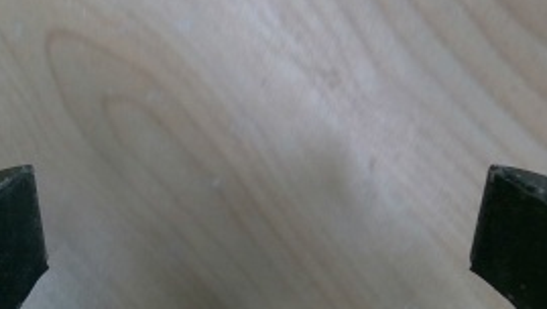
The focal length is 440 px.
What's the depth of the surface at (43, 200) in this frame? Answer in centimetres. 11.6cm
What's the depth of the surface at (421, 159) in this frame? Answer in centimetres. 13.6cm
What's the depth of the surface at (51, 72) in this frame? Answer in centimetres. 11.3cm
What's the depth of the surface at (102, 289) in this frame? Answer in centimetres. 12.2cm
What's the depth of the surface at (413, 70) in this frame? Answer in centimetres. 13.2cm
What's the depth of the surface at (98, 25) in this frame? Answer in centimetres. 11.3cm
